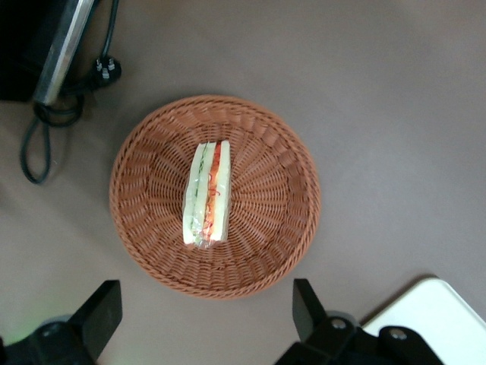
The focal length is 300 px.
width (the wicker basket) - 29 cm
